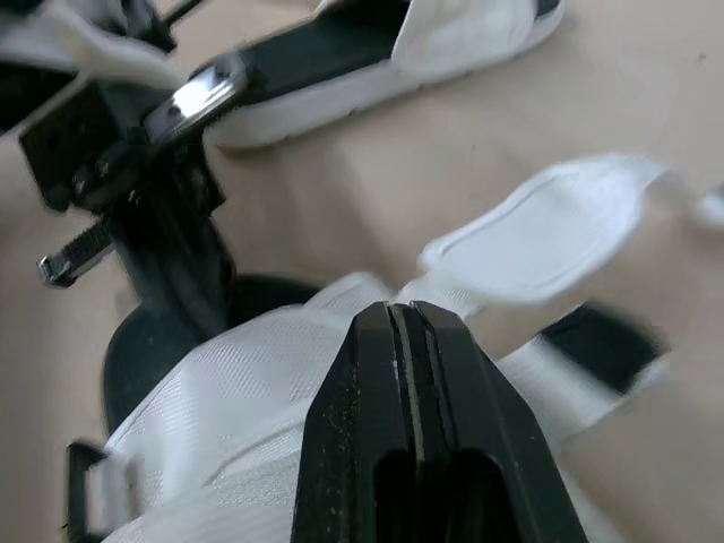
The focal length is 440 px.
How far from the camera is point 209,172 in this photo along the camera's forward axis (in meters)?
0.181

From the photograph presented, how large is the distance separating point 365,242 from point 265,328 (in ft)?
0.278

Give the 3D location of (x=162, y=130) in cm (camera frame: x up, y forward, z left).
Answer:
(4.7, 14.3, 6.4)

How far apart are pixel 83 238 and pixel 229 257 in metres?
0.068

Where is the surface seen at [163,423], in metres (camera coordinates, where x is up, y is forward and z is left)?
(-0.041, 0.122, 0.054)

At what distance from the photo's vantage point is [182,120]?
14.2 cm

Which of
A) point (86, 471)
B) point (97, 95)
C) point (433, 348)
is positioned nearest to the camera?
point (433, 348)

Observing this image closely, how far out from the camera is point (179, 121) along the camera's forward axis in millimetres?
143

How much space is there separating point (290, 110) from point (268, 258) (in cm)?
9.2

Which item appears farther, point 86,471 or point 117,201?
point 117,201

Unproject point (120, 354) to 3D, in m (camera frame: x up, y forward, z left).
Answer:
(-0.028, 0.157, 0.085)

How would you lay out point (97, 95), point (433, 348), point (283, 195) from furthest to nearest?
point (283, 195), point (97, 95), point (433, 348)

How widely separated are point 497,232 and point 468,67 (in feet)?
0.596

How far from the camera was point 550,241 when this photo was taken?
5.44 inches

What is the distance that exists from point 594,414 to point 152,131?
5.79 inches

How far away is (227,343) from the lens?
0.131 meters

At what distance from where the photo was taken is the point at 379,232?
209 millimetres

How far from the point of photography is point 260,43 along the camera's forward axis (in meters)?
0.273

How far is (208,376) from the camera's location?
0.124 metres

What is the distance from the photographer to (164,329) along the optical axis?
0.514 feet

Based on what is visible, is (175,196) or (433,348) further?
(175,196)

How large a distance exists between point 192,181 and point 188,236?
0.022 metres

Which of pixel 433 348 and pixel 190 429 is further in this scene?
pixel 190 429
